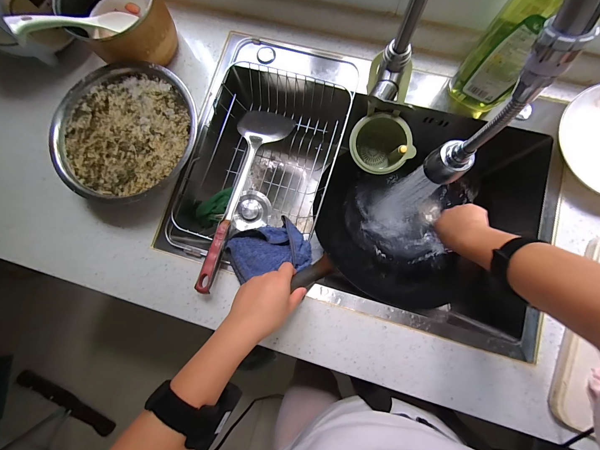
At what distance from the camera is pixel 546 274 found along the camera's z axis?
0.27m

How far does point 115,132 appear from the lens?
45.1 centimetres

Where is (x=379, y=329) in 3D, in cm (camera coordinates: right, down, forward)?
(12.7, 16.6, 43.1)

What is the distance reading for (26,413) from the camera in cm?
106.6

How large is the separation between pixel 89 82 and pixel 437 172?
0.58 metres

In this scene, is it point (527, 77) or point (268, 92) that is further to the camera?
point (268, 92)

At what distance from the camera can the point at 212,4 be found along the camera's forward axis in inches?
21.14

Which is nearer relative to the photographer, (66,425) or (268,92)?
(268,92)

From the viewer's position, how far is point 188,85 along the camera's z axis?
0.52 meters

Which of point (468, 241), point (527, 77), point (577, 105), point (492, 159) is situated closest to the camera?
point (527, 77)

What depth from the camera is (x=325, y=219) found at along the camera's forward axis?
544 mm

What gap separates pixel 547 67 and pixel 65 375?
1.68 metres

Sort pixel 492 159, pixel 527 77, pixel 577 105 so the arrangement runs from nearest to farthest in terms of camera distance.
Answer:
pixel 527 77
pixel 577 105
pixel 492 159

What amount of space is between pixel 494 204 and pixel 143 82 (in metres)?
0.77

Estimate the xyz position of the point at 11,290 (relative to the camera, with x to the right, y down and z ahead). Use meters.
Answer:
(-1.188, 0.268, 1.123)

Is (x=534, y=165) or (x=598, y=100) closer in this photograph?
(x=598, y=100)

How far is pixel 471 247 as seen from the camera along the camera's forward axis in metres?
0.37

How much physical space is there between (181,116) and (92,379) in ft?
4.30

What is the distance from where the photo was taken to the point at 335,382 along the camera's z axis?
0.65 metres

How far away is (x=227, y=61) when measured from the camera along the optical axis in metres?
0.53

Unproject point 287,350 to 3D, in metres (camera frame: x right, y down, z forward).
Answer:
(-0.020, 0.201, 0.436)

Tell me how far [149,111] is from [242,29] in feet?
0.82

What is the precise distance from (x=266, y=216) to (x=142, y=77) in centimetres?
32.0
